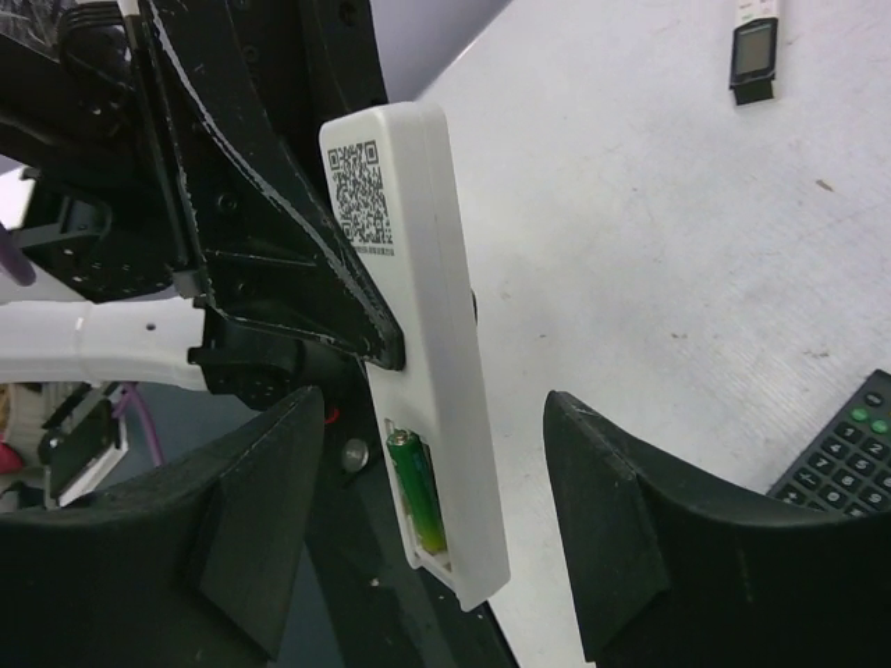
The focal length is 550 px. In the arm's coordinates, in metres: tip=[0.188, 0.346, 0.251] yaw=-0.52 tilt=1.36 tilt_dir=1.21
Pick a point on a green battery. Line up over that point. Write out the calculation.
Green battery: at (404, 444)
Going straight down, the gripper lands at: (431, 401)
Gap right in the image ≈ -0.016 m
Gap up in the image ≈ -0.008 m
Image right, in the arm's axes = (cos(yaw), sin(yaw)) = (cos(-0.52), sin(-0.52)) = (0.868, -0.497)
Image up, in the arm's axes = (-sin(yaw), cos(yaw)) = (0.497, 0.868)
Move = gap right * image right + gap up * image up = -0.016 * (0.868, -0.497) + (-0.008) * (0.497, 0.868) = (-0.018, 0.001) m
Target = tip + move = (0.188, 0.346) + (-0.018, 0.001) = (0.170, 0.347) m
Length of the move = sqrt((-0.018)^2 + 0.001^2) = 0.018 m
Already lined up (within 0.02 m)? 0.018 < 0.02, so yes
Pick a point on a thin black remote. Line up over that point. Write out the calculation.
Thin black remote: at (842, 472)
Going straight down, the gripper lands at: (431, 401)
Gap right in the image ≈ 0.092 m
Gap up in the image ≈ 0.008 m, after correcting for the viewing angle (in raw pixels, the point is below the landing spot)
Image right, in the arm's axes = (cos(yaw), sin(yaw)) = (cos(-0.52), sin(-0.52)) = (0.868, -0.497)
Image up, in the arm's axes = (-sin(yaw), cos(yaw)) = (0.497, 0.868)
Move = gap right * image right + gap up * image up = 0.092 * (0.868, -0.497) + 0.008 * (0.497, 0.868) = (0.084, -0.039) m
Target = tip + move = (0.188, 0.346) + (0.084, -0.039) = (0.272, 0.307) m
Length of the move = sqrt(0.084^2 + (-0.039)^2) = 0.093 m
Already lined up (within 0.02 m)? 0.093 >= 0.02, so no
